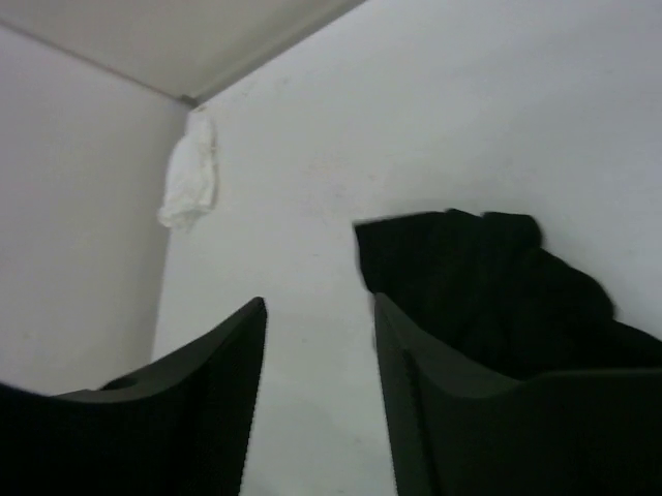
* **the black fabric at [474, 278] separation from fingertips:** 17 cm
